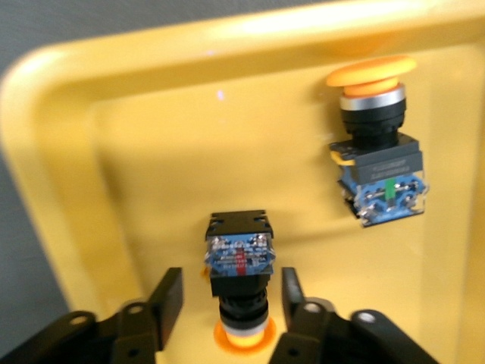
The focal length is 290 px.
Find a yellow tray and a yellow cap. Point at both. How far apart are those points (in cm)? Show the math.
Yellow tray: at (137, 134), depth ≈ 15.5 cm
Yellow cap: at (371, 77), depth ≈ 12.8 cm
Difference across the image ≈ 11.5 cm
Depth difference = 15.5 - 12.8 = 2.7 cm
Distance = √(difference across the image² + depth difference²) = √(11.5² + 2.7²) = 11.8 cm
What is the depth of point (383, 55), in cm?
14.9
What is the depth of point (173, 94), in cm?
15.0
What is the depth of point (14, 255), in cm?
17.7
